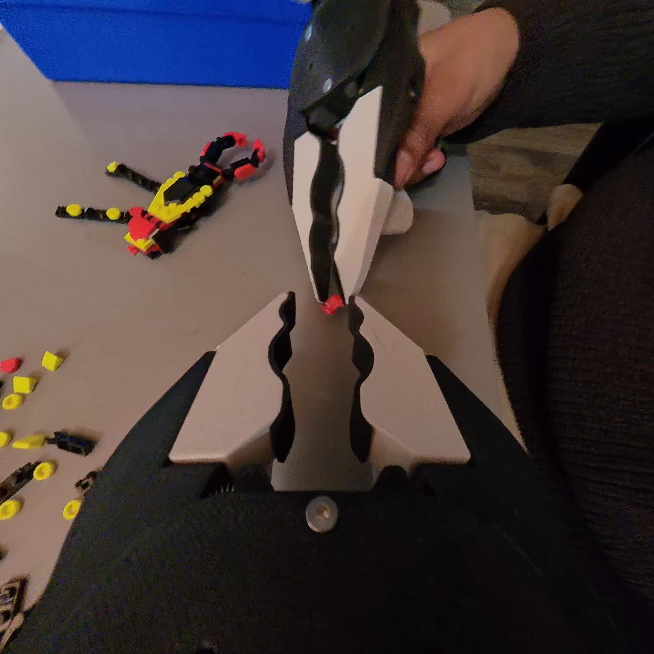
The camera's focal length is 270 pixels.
How much extra depth does the surface at <524, 359> have over the surface at <294, 513>? Answer: I'd say 13.1cm.
Is the surface at <575, 338> at less than 30cm from the camera? Answer: yep
Does the surface at <59, 475> appear deeper in the image than the surface at <229, 425>? Answer: yep
Give me the depth of the surface at <387, 306>. Answer: Roughly 19.4cm from the viewpoint.
